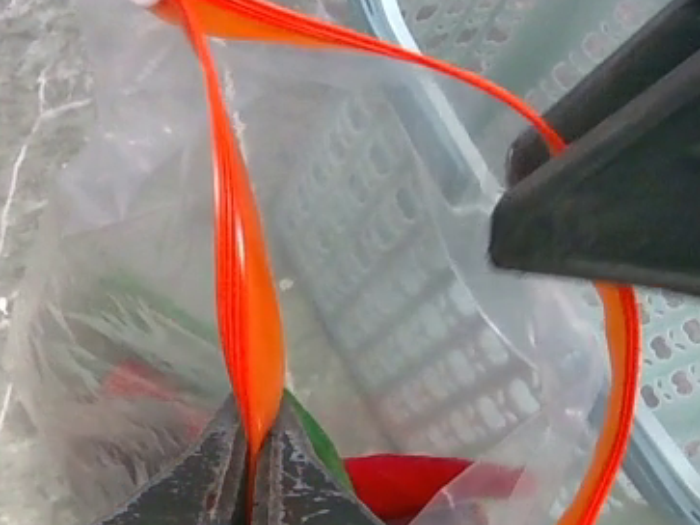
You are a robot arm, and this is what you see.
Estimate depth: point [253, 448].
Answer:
0.119 meters
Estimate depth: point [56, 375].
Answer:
0.324 meters
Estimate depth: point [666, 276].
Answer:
0.131 meters
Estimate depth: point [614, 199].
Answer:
0.128 meters
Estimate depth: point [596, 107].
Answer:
0.161 meters
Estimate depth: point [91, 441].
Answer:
0.320 meters
